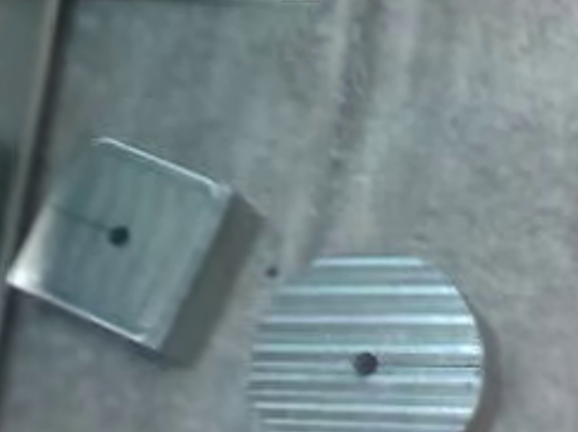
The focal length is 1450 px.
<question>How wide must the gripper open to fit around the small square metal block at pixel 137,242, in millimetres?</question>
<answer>46</answer>
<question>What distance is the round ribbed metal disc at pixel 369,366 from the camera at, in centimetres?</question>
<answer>29.8</answer>
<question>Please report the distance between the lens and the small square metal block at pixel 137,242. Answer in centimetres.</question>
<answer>31.8</answer>
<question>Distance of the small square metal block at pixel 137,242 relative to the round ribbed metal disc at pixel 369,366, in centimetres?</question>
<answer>5.9</answer>
